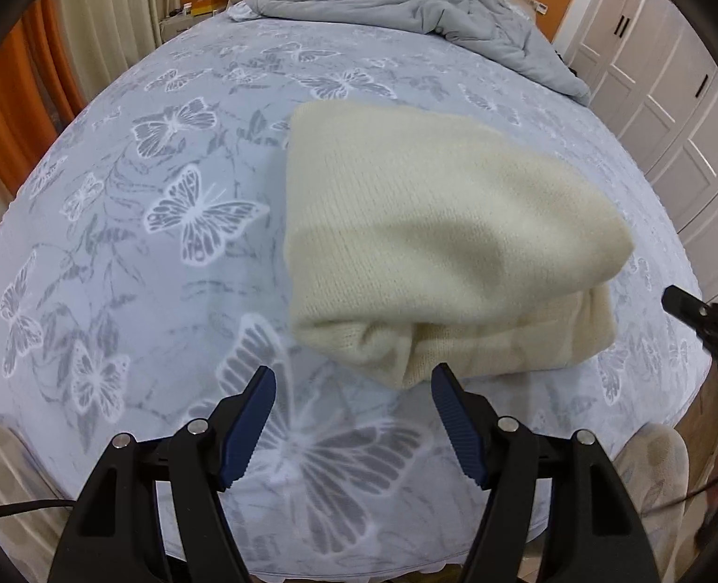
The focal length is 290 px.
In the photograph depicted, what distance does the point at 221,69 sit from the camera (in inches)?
14.02

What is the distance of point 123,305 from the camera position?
16.7cm

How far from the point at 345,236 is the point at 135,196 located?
24.2 centimetres

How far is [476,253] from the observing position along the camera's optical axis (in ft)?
0.366

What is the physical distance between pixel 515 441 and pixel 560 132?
69.6 centimetres

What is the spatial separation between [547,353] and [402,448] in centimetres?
12.1

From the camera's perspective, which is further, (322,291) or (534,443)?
(322,291)

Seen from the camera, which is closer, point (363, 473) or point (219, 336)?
point (363, 473)

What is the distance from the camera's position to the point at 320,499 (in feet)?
0.459

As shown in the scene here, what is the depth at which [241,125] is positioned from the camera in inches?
10.80

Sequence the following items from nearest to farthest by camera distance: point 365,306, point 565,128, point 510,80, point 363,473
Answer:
point 365,306 → point 363,473 → point 565,128 → point 510,80

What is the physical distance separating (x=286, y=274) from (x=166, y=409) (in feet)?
0.419

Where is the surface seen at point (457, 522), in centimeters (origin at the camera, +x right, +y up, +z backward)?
(6.9, -15.7, -14.1)

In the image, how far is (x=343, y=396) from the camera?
0.171 meters

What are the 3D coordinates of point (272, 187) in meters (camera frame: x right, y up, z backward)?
(-0.076, 0.092, -0.236)

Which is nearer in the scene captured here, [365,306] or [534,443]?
[534,443]

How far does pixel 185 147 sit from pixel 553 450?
0.373m

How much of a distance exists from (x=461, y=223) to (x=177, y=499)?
130 millimetres

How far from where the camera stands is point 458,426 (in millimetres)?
84

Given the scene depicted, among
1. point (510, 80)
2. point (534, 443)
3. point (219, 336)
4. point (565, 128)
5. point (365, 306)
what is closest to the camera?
point (534, 443)

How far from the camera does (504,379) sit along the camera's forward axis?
7.49 inches

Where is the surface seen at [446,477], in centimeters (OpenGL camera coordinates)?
(5.8, -12.2, -15.6)

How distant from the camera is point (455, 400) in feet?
0.294
